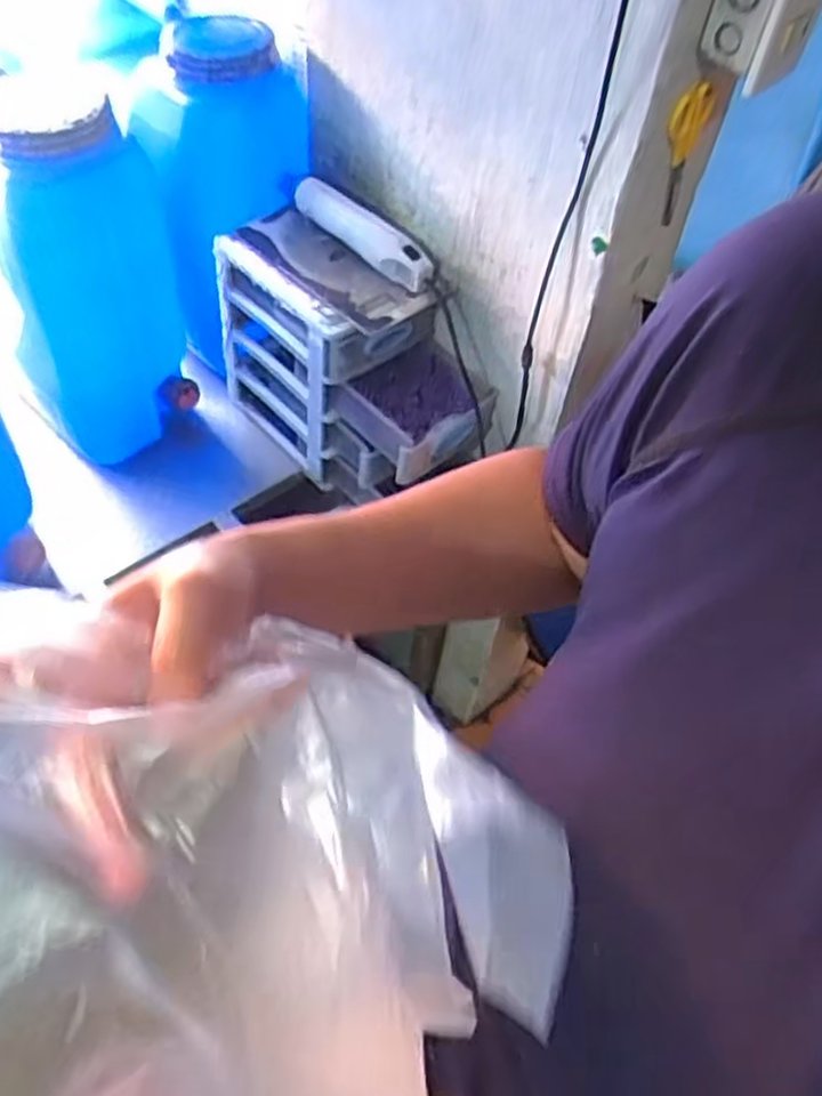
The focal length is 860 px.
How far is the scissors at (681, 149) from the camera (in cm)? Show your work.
Opposite edges: (714, 86), (661, 225)
Actual size across the line of sight: about 12.4 cm
Apparent size = sqrt((714 - 661)^2 + (225 - 86)^2) = 149 px
Distance = focal length * actual size / apparent size = 860 * 12.4 / 149 = 71.6 cm
